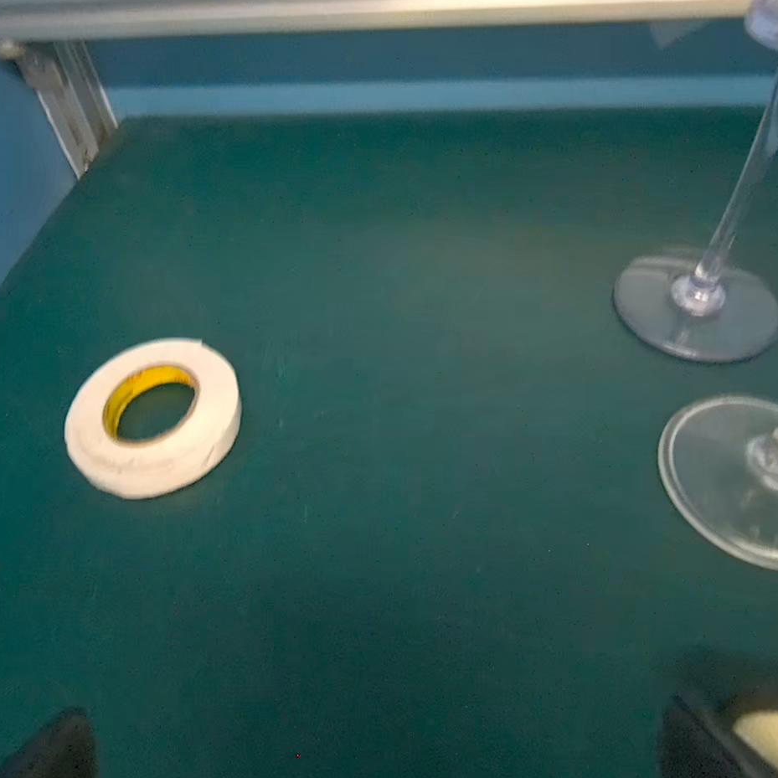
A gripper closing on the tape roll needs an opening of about 0.073 m.
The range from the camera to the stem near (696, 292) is 0.264 m.
